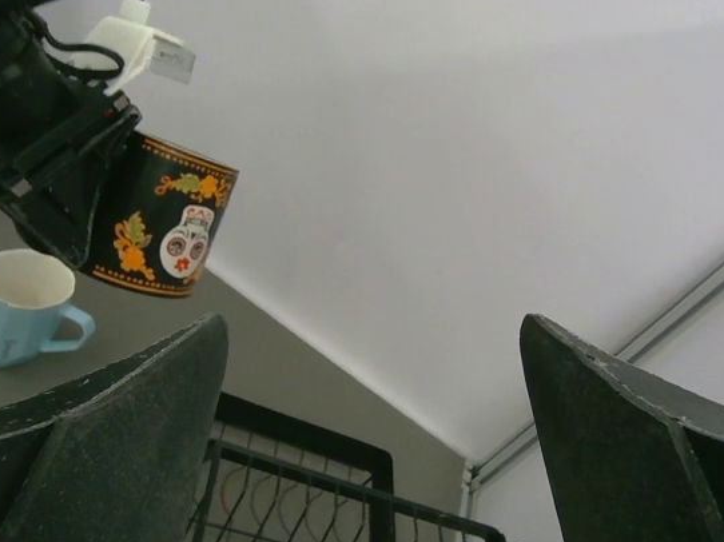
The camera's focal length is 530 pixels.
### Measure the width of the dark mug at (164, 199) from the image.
8.4 centimeters

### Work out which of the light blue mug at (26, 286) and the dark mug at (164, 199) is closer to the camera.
The dark mug

